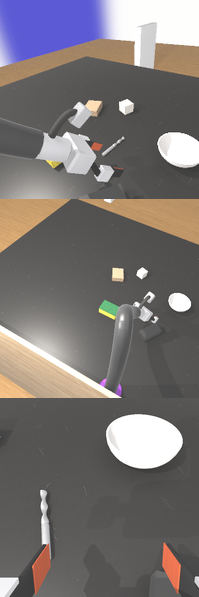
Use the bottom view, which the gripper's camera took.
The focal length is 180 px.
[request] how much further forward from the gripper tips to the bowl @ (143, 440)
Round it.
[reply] 19 cm
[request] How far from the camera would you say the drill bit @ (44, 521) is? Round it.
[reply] 21 cm
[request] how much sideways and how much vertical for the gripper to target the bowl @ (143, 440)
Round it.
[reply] 7 cm right and 11 cm up
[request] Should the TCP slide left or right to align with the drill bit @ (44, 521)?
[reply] Left
